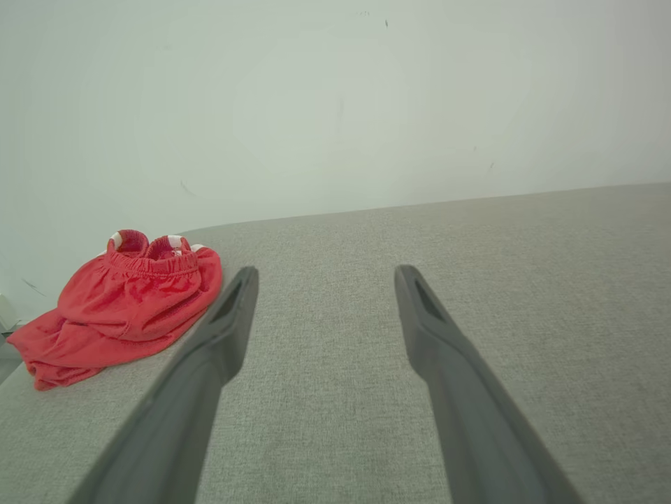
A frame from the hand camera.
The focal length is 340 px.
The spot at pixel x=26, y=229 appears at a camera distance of 67.9 cm.
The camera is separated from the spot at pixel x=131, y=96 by 57.6 cm.
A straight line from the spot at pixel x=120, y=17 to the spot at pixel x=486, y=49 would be 58.9 cm long.
